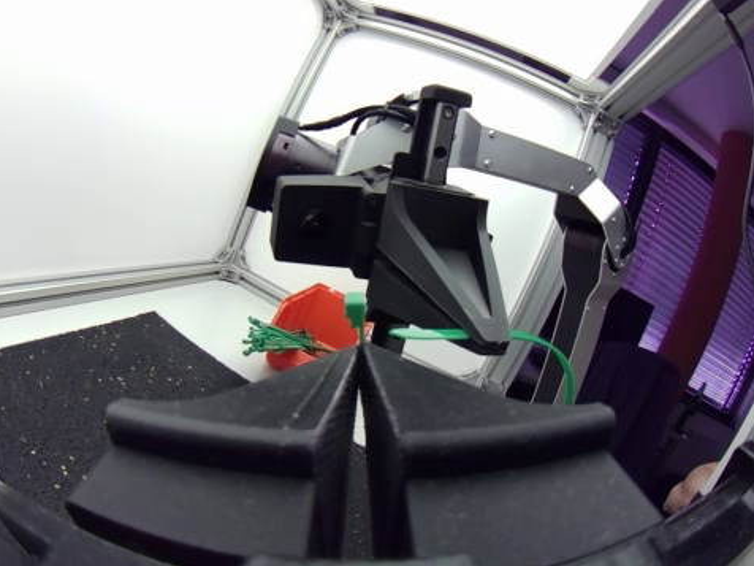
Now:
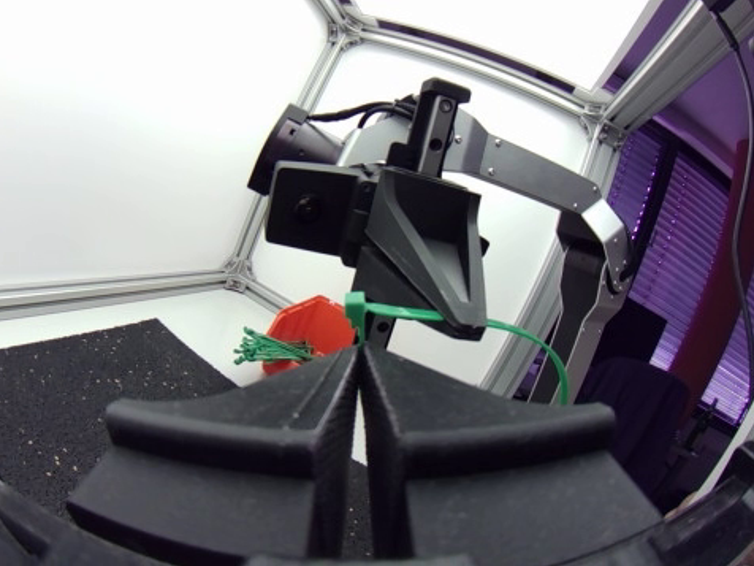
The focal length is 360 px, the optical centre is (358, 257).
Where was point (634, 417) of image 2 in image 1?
[626, 403]
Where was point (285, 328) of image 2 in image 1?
[288, 318]
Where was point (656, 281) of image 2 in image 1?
[641, 268]
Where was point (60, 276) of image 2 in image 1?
[53, 270]
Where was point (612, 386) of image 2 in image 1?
[605, 370]
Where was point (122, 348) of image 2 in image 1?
[122, 343]
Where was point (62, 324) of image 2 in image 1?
[57, 320]
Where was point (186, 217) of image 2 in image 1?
[180, 207]
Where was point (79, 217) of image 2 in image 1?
[73, 207]
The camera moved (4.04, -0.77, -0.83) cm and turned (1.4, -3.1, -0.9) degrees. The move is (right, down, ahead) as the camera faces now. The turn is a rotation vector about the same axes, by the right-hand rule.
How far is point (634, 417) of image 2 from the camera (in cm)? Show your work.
Same point in image 1: (626, 403)
Lens distortion: too large to triangulate
Estimated depth: about 75.2 cm
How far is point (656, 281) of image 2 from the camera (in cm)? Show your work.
Same point in image 1: (641, 268)
Lens distortion: too large to triangulate
Estimated depth: about 197.8 cm
